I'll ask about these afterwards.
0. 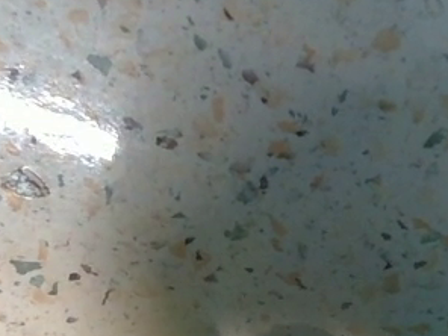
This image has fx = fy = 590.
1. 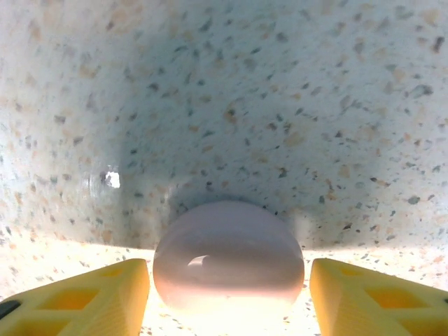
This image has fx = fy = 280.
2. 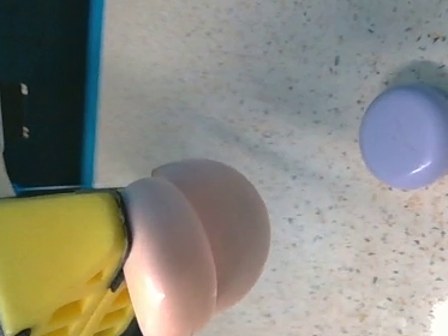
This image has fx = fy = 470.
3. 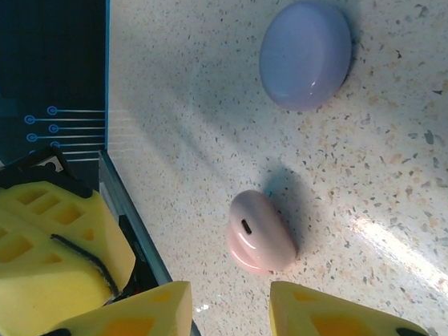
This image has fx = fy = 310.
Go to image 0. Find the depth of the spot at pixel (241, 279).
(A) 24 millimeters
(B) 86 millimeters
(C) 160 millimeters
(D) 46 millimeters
B
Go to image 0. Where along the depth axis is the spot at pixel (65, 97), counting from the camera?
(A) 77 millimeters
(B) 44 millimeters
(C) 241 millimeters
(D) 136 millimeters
A
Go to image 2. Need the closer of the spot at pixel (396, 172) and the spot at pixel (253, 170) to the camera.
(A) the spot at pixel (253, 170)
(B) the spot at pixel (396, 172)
B
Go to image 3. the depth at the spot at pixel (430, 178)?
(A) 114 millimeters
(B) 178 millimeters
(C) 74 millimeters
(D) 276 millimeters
A
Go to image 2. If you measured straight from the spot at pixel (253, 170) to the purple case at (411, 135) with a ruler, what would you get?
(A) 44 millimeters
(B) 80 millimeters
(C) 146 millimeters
C
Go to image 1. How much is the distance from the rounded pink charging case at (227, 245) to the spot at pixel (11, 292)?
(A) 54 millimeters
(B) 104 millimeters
B
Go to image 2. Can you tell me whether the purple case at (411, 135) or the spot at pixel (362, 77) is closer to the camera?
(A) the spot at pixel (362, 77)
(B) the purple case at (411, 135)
B
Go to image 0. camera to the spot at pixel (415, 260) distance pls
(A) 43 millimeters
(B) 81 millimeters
B
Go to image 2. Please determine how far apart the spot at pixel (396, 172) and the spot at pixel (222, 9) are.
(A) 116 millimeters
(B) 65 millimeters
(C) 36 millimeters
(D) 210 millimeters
D
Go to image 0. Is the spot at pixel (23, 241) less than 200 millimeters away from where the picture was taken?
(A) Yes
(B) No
A
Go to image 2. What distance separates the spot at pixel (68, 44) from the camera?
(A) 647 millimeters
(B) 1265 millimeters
A
